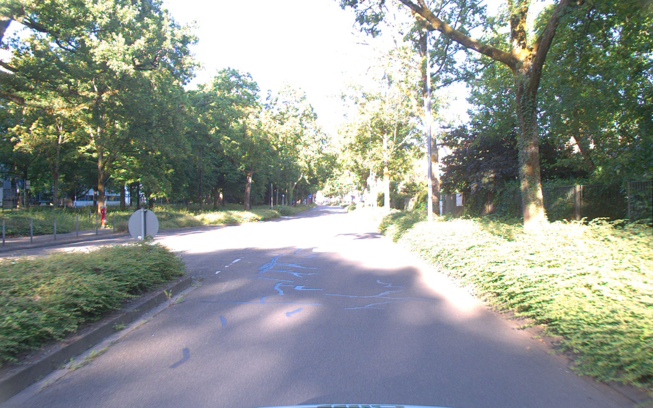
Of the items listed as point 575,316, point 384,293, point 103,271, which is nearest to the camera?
point 575,316

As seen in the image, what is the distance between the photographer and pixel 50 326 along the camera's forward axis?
5318mm

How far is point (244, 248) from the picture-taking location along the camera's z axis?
1683 centimetres

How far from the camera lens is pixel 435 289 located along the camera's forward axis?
951 cm

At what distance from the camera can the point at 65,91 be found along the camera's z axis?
82.6ft

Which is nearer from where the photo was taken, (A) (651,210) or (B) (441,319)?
(B) (441,319)

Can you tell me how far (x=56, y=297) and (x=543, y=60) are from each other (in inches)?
346

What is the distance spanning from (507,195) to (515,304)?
18598 mm

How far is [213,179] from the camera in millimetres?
62124

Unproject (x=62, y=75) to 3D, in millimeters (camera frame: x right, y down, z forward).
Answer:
(-12579, -5550, 25603)

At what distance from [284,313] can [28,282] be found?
304cm

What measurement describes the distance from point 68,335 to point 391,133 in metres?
37.0

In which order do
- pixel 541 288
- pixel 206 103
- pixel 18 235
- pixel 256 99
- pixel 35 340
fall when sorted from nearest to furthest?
pixel 35 340, pixel 541 288, pixel 18 235, pixel 206 103, pixel 256 99

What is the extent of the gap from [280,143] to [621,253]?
46.1 m

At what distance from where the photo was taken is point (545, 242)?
8.02 m

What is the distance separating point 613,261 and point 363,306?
3.28 meters

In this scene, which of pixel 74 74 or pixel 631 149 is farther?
pixel 74 74

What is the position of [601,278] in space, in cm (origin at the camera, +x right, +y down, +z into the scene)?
(292, 81, 596)

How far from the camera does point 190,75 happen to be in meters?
27.6

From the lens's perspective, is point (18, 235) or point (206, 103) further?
point (206, 103)

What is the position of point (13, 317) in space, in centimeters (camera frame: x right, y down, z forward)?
(-286, 100, 493)

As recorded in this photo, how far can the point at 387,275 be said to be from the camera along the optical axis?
11.1 meters

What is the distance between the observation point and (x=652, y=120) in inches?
634
